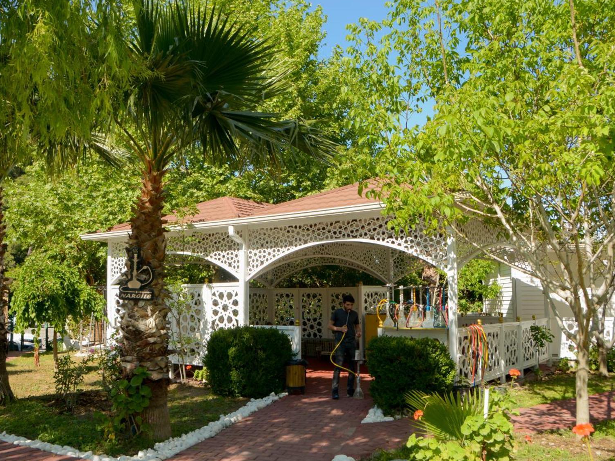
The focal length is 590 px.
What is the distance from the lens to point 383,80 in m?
7.97

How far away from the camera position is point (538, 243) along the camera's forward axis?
28.0 ft

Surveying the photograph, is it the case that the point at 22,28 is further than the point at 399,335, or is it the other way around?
the point at 399,335

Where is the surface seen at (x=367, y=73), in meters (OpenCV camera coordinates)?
(0.80, -2.09, 7.98)

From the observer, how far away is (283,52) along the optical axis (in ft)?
67.8

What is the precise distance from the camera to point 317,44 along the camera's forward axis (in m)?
23.8

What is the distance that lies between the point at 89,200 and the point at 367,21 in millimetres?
11429

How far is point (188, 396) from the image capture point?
1012 cm

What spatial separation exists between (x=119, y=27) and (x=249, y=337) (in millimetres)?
6187

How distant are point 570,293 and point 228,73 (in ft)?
15.6

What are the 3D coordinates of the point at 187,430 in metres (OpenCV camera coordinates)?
(-1.56, 2.60, 7.61)

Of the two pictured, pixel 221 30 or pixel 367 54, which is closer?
pixel 221 30

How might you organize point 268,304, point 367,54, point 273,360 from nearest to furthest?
1. point 367,54
2. point 273,360
3. point 268,304

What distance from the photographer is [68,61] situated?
14.5 feet

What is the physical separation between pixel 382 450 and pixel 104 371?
4.68m

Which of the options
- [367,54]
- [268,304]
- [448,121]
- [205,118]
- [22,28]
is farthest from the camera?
[268,304]

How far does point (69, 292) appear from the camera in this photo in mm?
12399

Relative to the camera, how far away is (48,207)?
16.5 m

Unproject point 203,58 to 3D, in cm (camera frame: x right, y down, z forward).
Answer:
(-121, -200, 687)

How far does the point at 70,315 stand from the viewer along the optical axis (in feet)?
41.8

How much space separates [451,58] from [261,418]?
5678mm

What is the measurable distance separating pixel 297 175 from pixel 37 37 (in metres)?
17.1

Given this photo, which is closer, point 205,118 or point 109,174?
point 205,118
